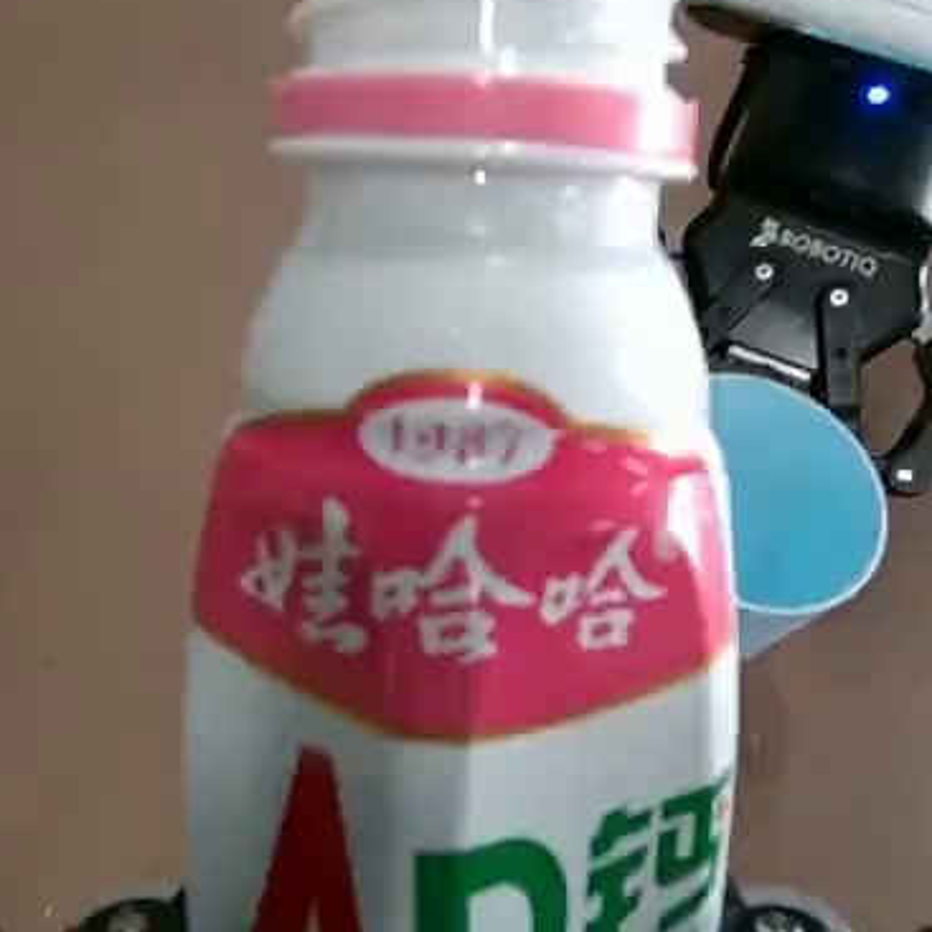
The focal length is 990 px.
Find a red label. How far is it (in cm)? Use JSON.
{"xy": [455, 559], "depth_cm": 7.3}
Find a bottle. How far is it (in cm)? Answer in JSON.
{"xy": [460, 653], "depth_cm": 7.4}
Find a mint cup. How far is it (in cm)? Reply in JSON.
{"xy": [806, 483], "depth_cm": 28.7}
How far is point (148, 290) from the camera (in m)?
0.356
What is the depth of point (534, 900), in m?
0.081
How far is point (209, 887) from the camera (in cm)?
8.9
